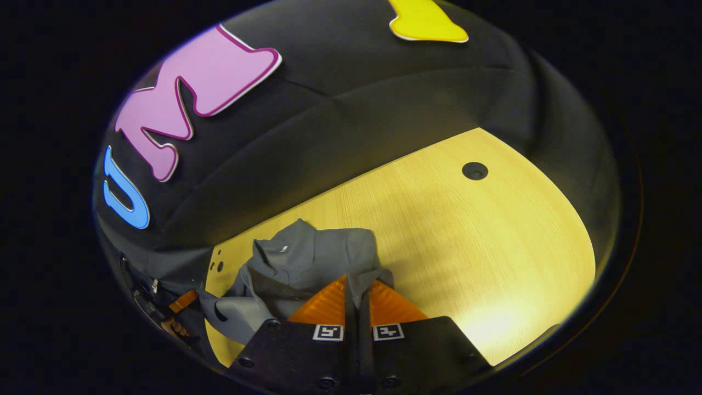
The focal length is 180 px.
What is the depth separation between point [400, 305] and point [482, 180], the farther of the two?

I'd say 6.8 inches.

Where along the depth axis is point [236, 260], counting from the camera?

Roughly 17.5 inches.

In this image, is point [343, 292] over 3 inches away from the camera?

Yes

